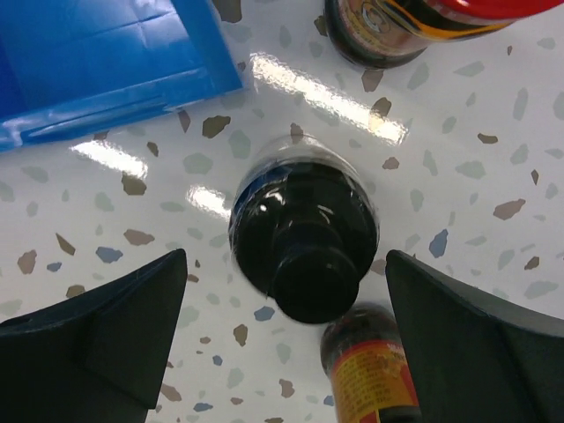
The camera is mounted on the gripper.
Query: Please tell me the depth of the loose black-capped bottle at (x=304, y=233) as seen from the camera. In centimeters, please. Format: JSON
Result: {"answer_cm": 10.4}
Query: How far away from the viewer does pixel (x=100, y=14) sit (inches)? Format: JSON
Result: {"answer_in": 7.9}
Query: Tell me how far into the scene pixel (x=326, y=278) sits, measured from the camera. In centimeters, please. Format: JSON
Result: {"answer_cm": 9.5}
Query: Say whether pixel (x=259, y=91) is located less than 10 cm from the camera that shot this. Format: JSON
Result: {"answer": false}
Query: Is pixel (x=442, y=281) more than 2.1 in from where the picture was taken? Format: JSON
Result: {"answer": true}
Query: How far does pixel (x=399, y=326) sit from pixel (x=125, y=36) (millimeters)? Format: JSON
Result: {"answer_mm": 217}
